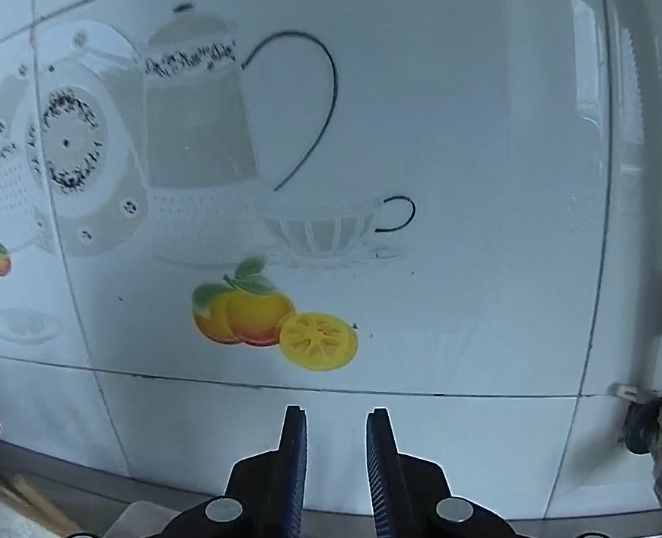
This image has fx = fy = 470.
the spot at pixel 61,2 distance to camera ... 8.8 in.
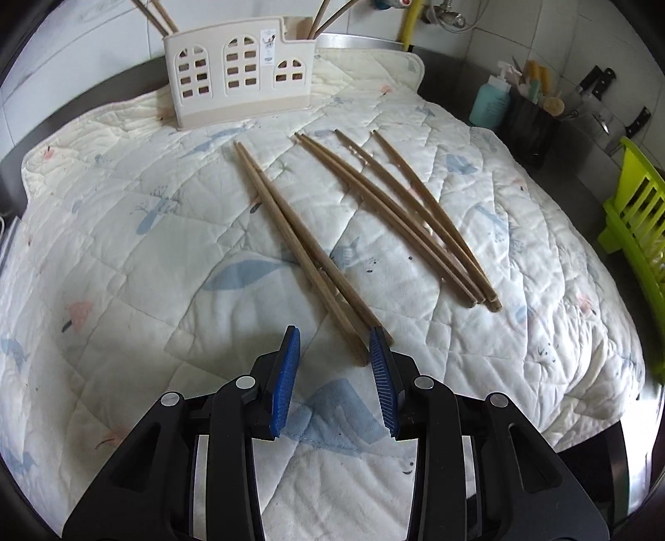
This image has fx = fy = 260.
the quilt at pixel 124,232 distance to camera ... 6.2 in.
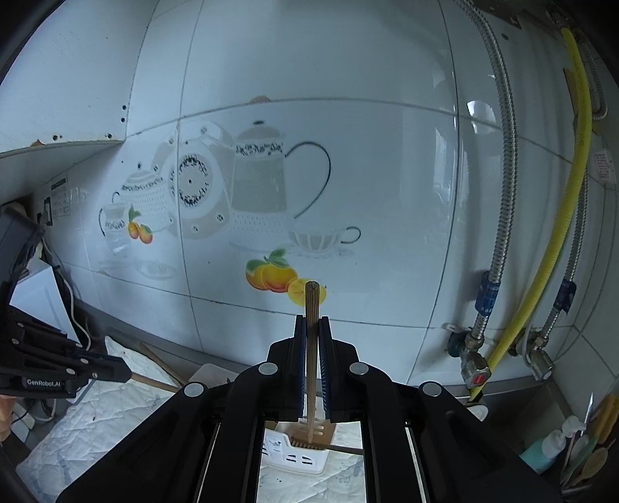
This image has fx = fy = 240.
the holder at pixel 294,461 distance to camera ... 9.3 in.
